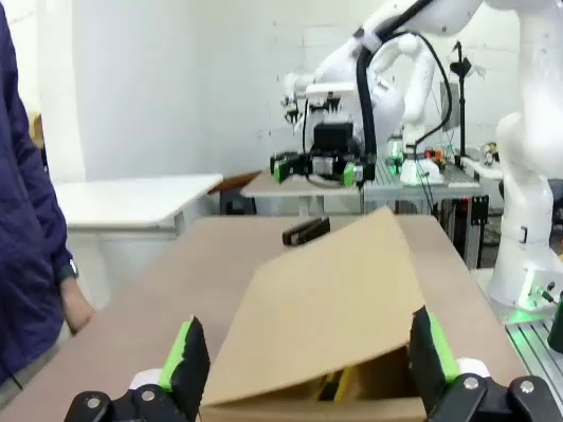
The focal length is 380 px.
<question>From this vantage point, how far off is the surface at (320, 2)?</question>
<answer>Approx. 2.94 meters.</answer>
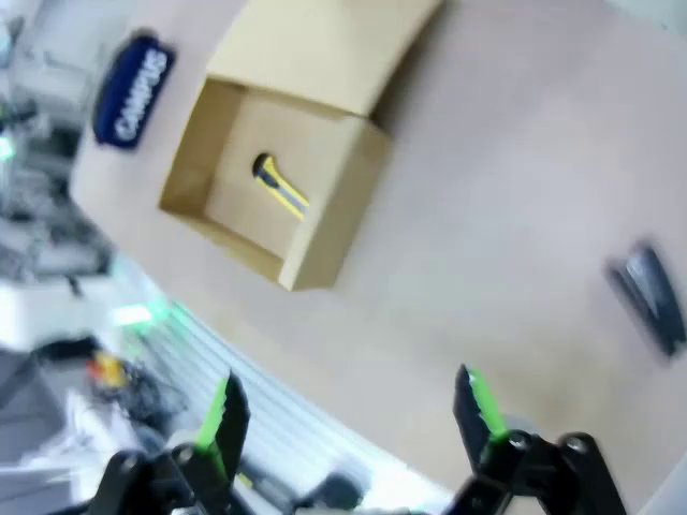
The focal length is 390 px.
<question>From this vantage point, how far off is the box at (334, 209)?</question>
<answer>Approx. 0.37 meters.</answer>
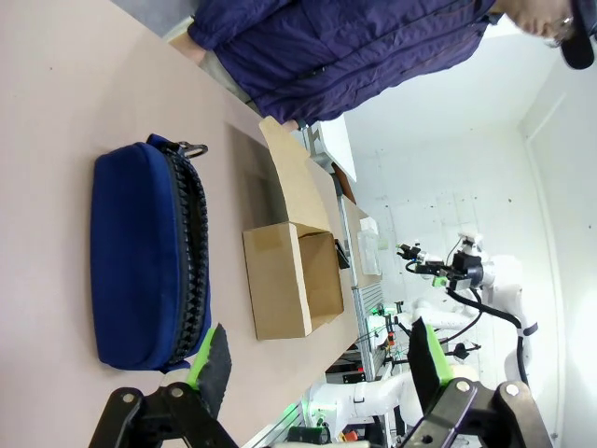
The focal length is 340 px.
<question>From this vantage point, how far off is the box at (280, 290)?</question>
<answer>Approx. 0.52 meters.</answer>
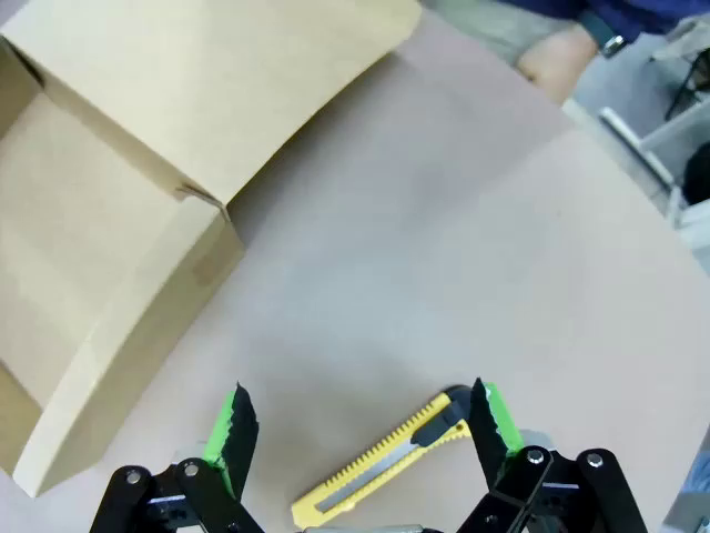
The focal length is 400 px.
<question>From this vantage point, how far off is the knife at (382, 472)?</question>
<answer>Approx. 0.24 meters.</answer>
